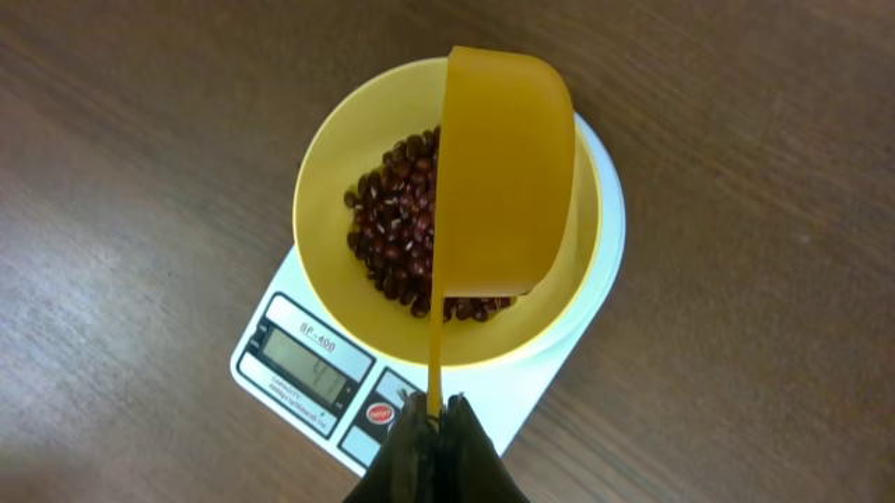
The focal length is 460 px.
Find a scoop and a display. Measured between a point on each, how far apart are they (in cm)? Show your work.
Scoop: at (508, 120), depth ≈ 9.5 cm
Display: at (309, 369), depth ≈ 24.7 cm
Offset across the image ≈ 12.6 cm
Depth offset = 24.7 - 9.5 = 15.2 cm
Distance = √(offset across the image² + depth offset²) = √(12.6² + 15.2²) = 19.7 cm
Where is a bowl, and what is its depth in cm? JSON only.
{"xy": [389, 109], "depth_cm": 19.5}
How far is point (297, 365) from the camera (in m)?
0.248
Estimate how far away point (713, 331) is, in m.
0.234
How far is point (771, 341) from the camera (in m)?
0.230
